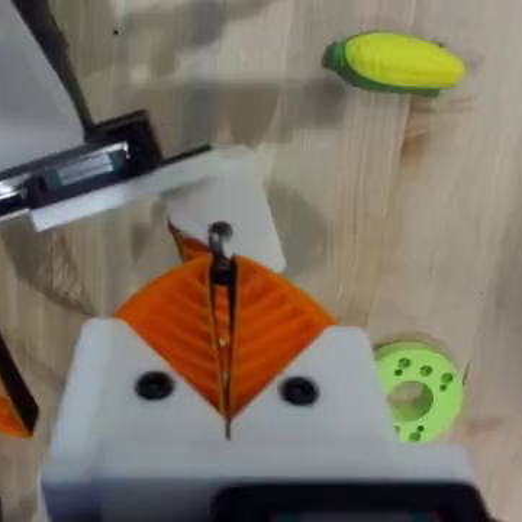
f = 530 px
how wide the vegetable is, in meters?
Answer:
0.035
What would the vegetable measure tip to tip, in meters?
Answer:
0.090
Where along the depth axis is the vegetable, counting from the camera, in meters?
Answer:
0.337
Give an estimate of the distance between the white holder at x=244, y=180 and the vegetable at x=396, y=63. Answer in meters.
Answer:
0.191
